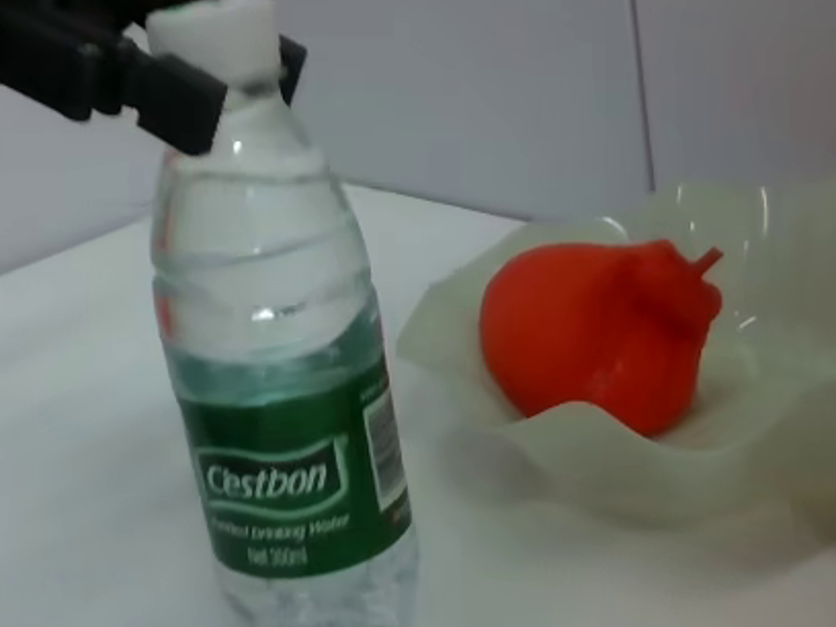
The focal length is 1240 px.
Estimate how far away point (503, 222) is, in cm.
73.2
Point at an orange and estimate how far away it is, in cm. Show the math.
Pixel: (599, 332)
Edges: (483, 309), (703, 346)
Size in pixels = sqrt((703 - 483)^2 + (346 - 309)^2) = 223 px
Real size ≈ 8.3 cm
Distance = focal length * real size / size in pixels = 1240 * 8.3 / 223 = 46.2 cm
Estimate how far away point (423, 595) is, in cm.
42.4
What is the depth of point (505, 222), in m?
0.731
